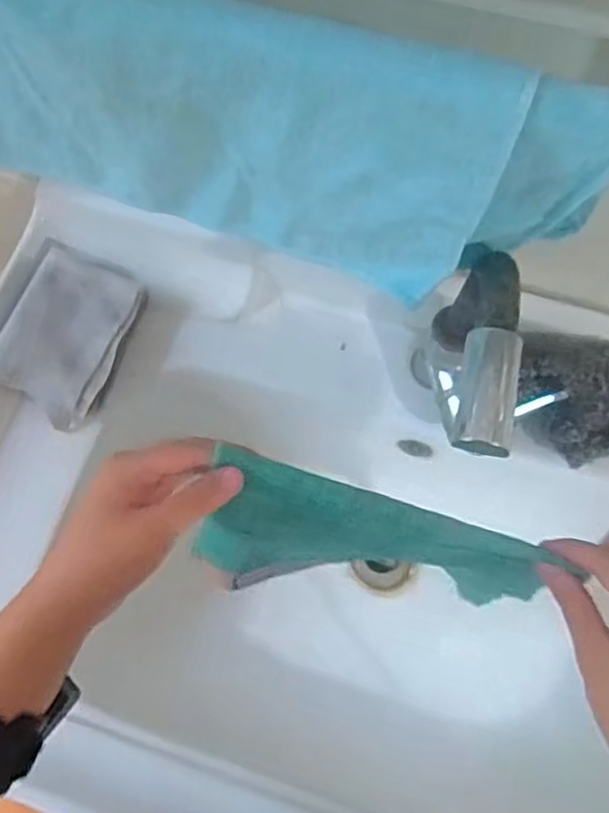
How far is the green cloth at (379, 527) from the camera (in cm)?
44.6
